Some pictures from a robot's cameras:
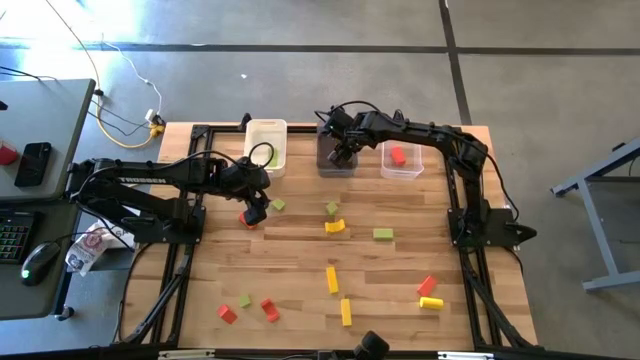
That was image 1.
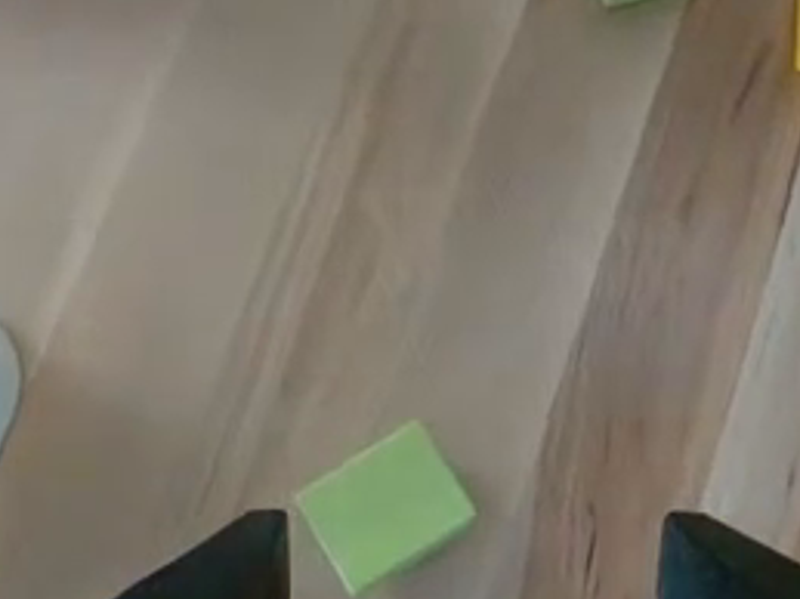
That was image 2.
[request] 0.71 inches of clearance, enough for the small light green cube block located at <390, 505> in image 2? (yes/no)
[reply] no
